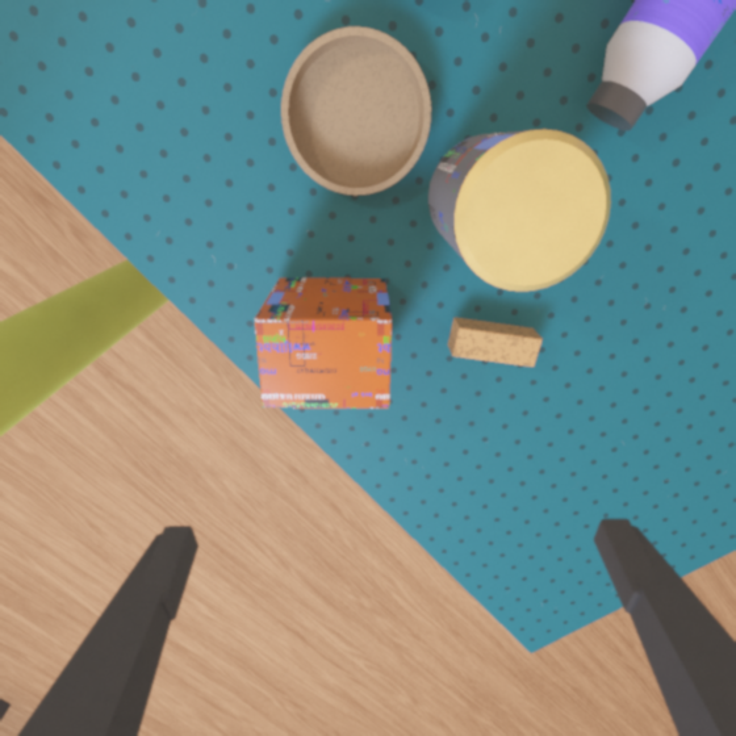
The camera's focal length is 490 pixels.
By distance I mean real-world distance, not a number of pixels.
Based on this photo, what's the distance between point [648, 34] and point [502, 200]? 13.3 cm
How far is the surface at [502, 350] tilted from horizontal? 0 degrees
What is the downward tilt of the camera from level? 66 degrees
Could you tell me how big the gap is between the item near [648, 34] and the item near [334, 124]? 9.2 cm
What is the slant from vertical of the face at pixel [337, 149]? 90 degrees
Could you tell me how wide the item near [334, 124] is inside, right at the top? 8.1 cm
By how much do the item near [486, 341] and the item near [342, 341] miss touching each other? 4.9 cm
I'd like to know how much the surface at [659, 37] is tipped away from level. 24 degrees
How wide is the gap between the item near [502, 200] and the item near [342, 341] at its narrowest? 4.9 cm
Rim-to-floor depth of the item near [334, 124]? 1.8 cm
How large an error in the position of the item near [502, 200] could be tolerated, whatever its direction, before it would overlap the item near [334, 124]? 1.5 cm
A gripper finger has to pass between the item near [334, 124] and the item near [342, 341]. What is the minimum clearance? 5.8 cm
